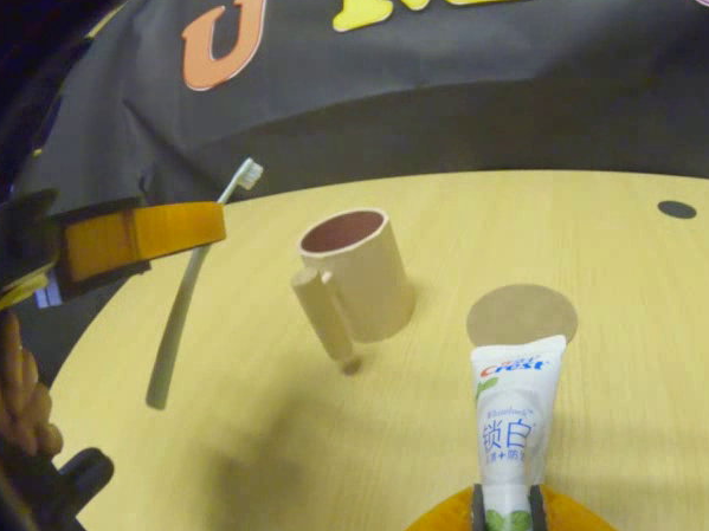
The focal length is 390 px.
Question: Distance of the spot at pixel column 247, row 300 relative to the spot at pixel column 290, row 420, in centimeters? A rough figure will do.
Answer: about 21 centimeters

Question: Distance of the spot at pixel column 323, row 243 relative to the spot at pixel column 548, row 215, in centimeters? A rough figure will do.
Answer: about 27 centimeters

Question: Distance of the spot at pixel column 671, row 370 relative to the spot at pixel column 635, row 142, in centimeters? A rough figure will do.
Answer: about 44 centimeters

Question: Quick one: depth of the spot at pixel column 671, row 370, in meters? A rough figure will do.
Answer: about 0.19 meters

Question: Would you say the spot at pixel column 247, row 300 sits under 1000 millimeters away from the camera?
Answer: yes

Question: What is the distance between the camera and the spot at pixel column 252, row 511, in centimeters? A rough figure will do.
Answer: about 22 centimeters

